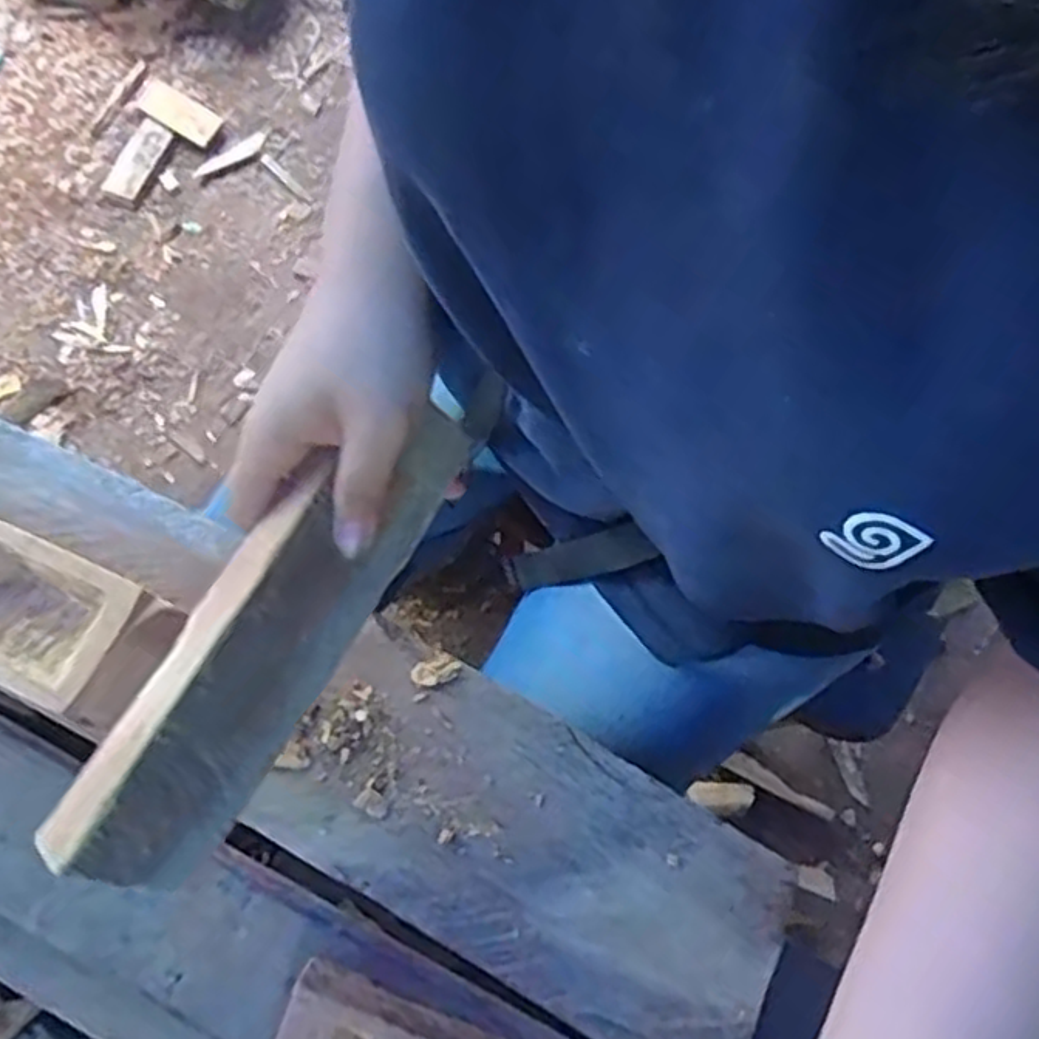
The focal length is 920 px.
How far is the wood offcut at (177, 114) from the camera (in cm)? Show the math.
Edge pixels: (138, 88), (219, 138)
Actual size ≈ 13.7 cm
Apparent size = √((219 - 138)² + (138 - 88)²) = 95 px
Depth = focal length · actual size / apparent size = 920 · 13.7 / 95 = 132.7 cm
